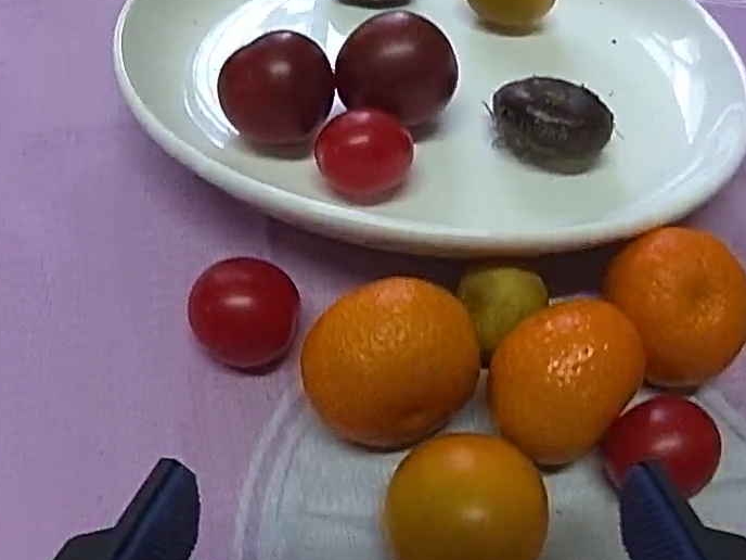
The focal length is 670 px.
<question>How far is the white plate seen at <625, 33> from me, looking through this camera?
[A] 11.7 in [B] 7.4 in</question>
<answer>[A]</answer>
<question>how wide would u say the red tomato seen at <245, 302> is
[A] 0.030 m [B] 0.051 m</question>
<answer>[A]</answer>
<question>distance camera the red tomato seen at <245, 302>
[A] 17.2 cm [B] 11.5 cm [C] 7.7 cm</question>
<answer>[A]</answer>
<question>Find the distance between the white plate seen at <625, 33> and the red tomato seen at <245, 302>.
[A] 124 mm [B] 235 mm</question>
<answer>[B]</answer>
